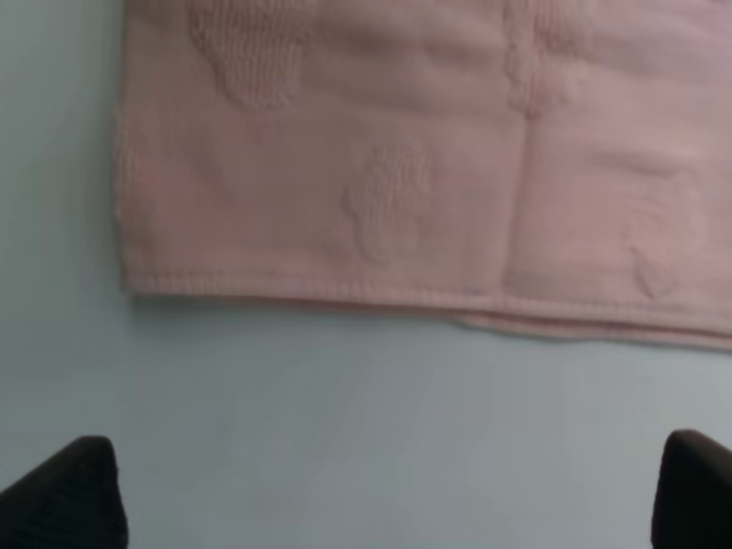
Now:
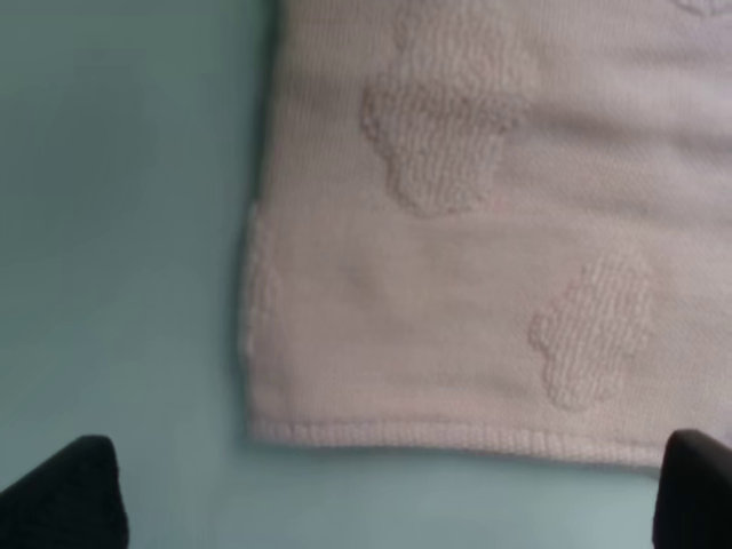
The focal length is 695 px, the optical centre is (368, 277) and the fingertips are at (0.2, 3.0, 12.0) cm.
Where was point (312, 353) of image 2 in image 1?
[168, 218]
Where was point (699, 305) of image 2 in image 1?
[464, 176]
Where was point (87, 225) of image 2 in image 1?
out of view
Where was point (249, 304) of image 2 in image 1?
[115, 178]
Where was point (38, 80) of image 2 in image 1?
out of view
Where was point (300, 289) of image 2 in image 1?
[156, 167]
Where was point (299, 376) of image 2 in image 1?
[158, 237]
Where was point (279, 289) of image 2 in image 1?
[138, 166]
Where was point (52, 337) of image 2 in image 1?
out of view
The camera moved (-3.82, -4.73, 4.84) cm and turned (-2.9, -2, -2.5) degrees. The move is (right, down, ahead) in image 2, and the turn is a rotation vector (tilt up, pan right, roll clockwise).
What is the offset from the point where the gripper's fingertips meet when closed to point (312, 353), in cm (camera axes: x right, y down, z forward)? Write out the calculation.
Match in image 1: (168, 218)
Lens distortion: small
Corrected for the turn = (168, 218) rotated by (2.9, 2, 2.5) degrees = (196, 175)
Shift in y = 175 − 353 = -178 px
Pixels from centre = 175 − 277 = -102 px
Depth = (focal length × move down − pixels from centre × move ahead) ÷ shift = (695 × (-4.73) − (-102) × 4.84) ÷ (-178) = (-3287.35 − (-493.68)) ÷ (-178) = -2793.67 ÷ (-178) = 15.7 cm
Right of the camera = (x − centre x) × depth ÷ focal length = (312 − 368) × 15.7 ÷ 695 = -1.3 cm
Down from the camera = (y − centre y) × depth ÷ focal length = (353 − 277) × 15.7 ÷ 695 = 1.7 cm
From the fingertips = (right, down, depth) − fingertips = (-1.3, 1.7, 15.7) − (0.2, 3.0, 12.0) = (-1.5, -1.3, 3.7) cm
Between the fingers? no
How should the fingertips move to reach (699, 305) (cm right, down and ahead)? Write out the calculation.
Match in image 1: (464, 176)
Lens distortion: small
Corrected for the turn = (464, 176) rotated by (2.9, 2, 2.5) degrees = (495, 144)
Shift in x = 495 − 699 = -204 px
Pixels from centre = 495 − 368 = 127 px
Depth = (focal length × move right − pixels from centre × move ahead) ÷ shift = (695 × (-3.82) − 127 × 4.84) ÷ (-204) = (-2654.9 − 614.68) ÷ (-204) = -3269.58 ÷ (-204) = 16.0 cm
Right of the camera = (x − centre x) × depth ÷ focal length = (699 − 368) × 16.0 ÷ 695 = 7.6 cm
Down from the camera = (y − centre y) × depth ÷ focal length = (305 − 277) × 16.0 ÷ 695 = 0.6 cm
From the fingertips = (right, down, depth) − fingertips = (7.6, 0.6, 16.0) − (0.2, 3.0, 12.0) = (7.4, -2.4, 4.0) cm
Between the fingers? no
